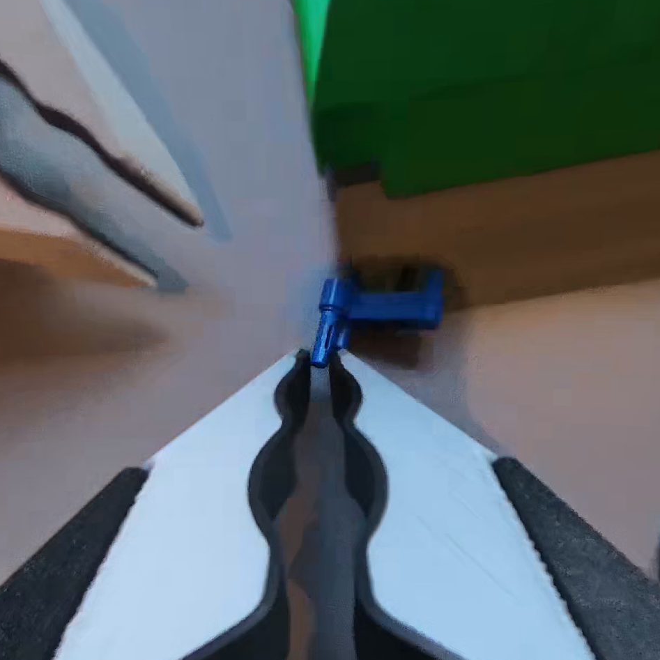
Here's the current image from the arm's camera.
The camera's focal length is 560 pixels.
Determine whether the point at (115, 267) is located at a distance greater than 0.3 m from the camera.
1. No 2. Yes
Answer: 1
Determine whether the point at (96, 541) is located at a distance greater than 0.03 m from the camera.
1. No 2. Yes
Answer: 2
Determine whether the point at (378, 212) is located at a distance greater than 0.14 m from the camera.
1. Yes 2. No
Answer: 1
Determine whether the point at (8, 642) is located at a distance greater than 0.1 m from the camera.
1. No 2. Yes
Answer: 1
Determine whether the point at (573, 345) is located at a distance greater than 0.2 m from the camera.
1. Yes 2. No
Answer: 2
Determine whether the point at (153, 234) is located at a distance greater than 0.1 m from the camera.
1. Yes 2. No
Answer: 1
